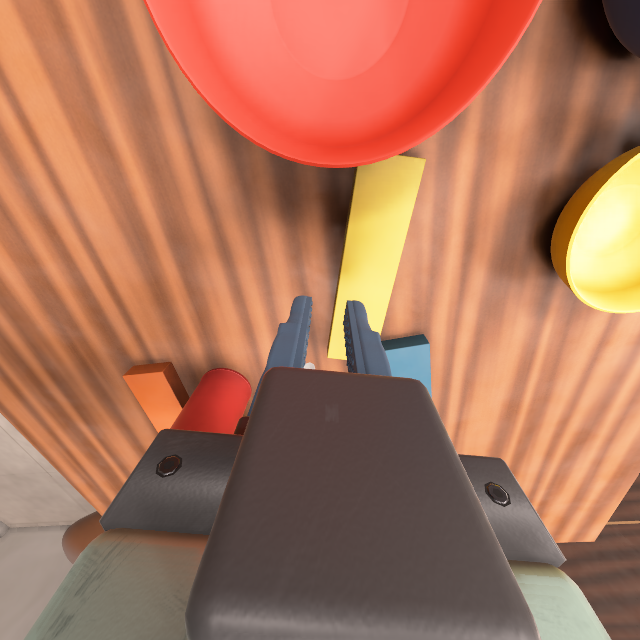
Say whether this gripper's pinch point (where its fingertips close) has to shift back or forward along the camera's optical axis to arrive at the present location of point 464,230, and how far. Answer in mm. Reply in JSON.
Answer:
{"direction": "forward", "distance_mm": 44}

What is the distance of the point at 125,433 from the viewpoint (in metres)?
0.341

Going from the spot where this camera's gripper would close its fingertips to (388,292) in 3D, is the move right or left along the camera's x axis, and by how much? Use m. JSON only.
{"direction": "right", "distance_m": 0.052}

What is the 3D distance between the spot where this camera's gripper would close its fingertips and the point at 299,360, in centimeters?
6.8

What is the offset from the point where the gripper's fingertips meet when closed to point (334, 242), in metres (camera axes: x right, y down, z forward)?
(0.007, -0.058, 0.051)

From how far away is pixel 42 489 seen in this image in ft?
6.116

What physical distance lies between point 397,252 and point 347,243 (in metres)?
0.039

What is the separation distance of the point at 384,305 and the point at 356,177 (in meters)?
0.101

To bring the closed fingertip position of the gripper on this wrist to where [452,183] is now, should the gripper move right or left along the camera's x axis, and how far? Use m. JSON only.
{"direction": "right", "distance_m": 0.094}

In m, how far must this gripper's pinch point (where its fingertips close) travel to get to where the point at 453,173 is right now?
0.140

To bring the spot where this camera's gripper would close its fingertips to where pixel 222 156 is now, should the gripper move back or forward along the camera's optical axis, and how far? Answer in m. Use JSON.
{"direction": "forward", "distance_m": 0.025}

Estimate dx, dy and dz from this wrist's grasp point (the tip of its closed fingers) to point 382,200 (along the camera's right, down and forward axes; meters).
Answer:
(0.039, -0.079, 0.019)

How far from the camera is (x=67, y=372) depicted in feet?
0.971

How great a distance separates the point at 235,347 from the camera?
0.895 feet

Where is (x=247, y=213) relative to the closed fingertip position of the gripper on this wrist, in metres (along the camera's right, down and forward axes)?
(-0.063, -0.079, 0.043)

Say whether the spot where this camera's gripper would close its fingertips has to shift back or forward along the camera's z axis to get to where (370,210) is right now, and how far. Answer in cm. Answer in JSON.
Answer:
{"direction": "forward", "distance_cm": 2.3}

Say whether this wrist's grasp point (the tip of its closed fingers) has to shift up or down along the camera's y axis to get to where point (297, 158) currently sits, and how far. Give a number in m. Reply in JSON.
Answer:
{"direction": "up", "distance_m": 0.080}

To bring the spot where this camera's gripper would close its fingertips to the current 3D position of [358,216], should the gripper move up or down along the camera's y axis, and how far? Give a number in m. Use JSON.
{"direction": "up", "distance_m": 0.069}

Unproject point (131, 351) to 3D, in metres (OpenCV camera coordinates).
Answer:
(-0.199, 0.033, 0.279)

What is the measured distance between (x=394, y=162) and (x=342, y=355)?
0.526 feet
